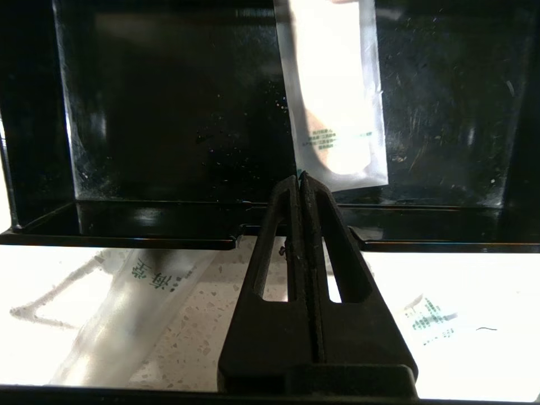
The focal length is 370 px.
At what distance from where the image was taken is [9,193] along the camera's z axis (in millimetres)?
126

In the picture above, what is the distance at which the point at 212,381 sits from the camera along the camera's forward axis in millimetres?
202

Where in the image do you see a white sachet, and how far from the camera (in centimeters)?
(336, 101), 14.8 centimeters

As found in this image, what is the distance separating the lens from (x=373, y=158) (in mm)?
155

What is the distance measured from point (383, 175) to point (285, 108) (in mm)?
51

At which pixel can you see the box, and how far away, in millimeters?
[145,141], 159 millimeters

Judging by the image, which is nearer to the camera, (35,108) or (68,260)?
(35,108)

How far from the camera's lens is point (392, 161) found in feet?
0.52

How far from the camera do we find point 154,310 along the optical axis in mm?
188

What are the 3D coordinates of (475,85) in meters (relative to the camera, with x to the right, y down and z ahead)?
(0.084, -0.048, 0.151)

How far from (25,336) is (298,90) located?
0.620 ft

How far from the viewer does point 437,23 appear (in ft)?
0.48

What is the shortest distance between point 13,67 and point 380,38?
0.14m

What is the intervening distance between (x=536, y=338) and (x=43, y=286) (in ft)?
0.87

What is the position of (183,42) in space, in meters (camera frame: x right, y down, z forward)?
(-0.035, -0.065, 0.149)

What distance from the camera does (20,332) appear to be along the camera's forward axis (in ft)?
0.63

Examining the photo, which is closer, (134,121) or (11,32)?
(11,32)

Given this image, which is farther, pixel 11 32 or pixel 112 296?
pixel 112 296

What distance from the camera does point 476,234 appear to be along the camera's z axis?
0.440 feet
